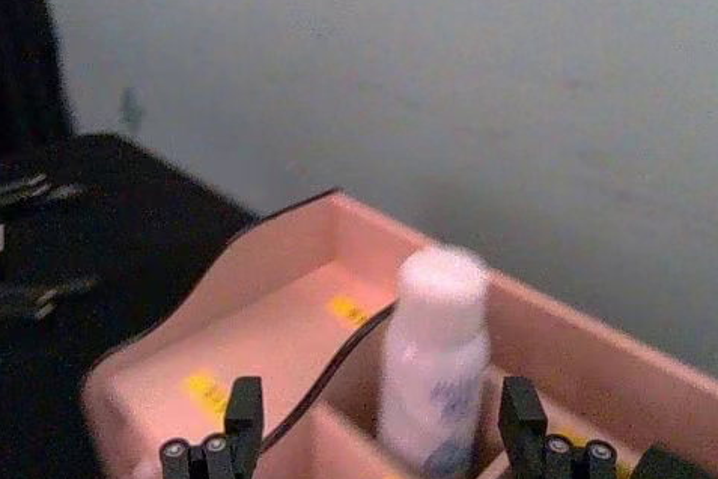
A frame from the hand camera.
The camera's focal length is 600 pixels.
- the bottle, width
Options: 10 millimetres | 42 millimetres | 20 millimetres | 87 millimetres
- 42 millimetres
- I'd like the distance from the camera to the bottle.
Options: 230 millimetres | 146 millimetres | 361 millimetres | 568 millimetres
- 230 millimetres
